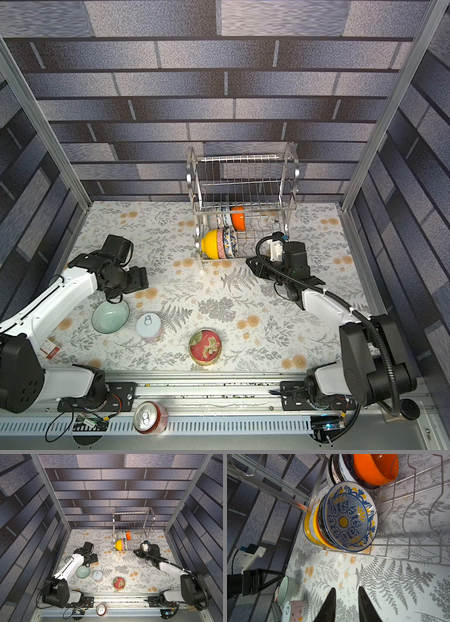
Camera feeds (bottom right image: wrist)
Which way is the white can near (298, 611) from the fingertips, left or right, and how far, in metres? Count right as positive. -0.167
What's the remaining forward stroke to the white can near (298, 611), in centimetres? 11.9
